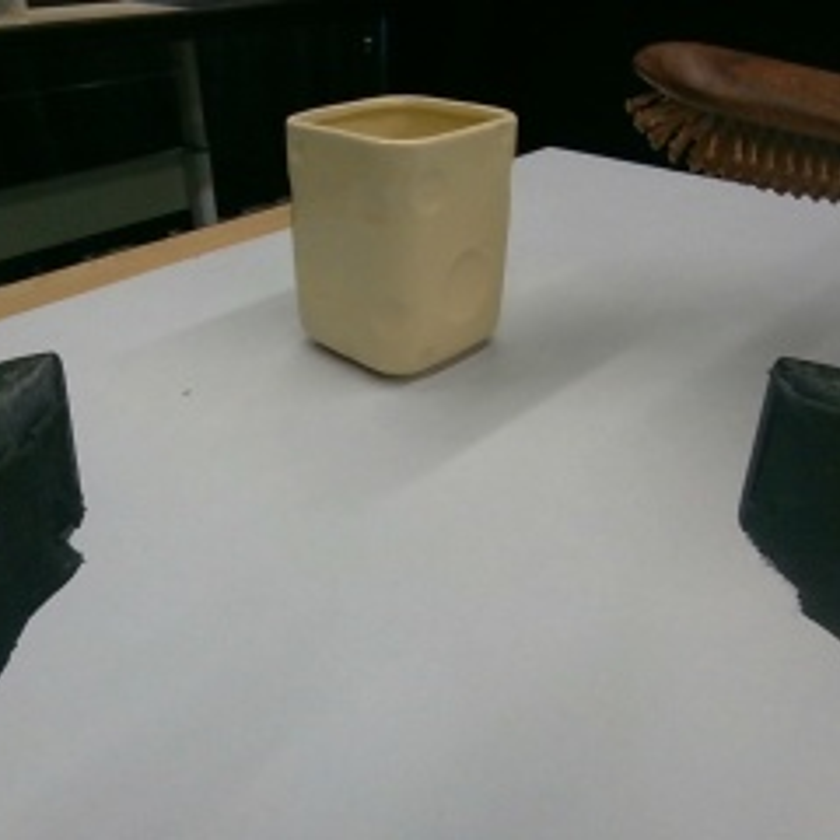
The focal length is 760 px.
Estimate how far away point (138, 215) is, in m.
1.850
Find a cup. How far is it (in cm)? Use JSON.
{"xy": [404, 229], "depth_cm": 31.2}
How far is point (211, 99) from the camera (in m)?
2.262
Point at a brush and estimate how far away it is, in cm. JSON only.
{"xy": [810, 120], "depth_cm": 28.9}
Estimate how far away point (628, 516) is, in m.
0.274
